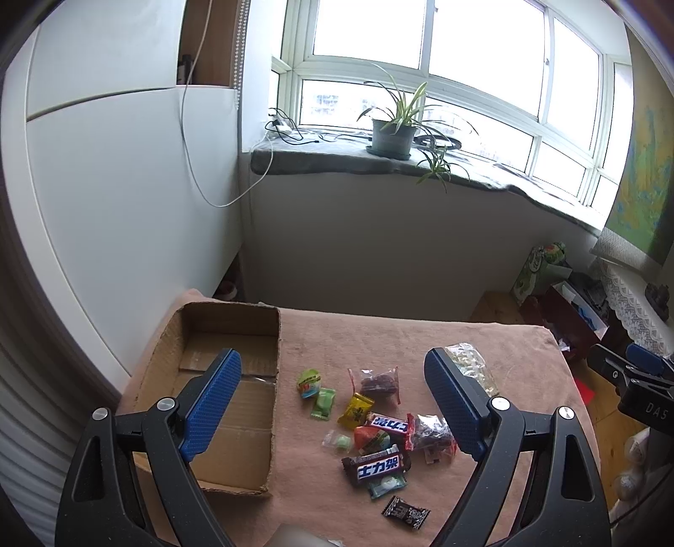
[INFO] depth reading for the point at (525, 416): 6.0 centimetres
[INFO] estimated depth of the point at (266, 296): 100.7 centimetres
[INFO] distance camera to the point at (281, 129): 87.3 centimetres
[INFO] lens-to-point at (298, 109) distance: 120.0 centimetres
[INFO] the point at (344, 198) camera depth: 75.0 centimetres
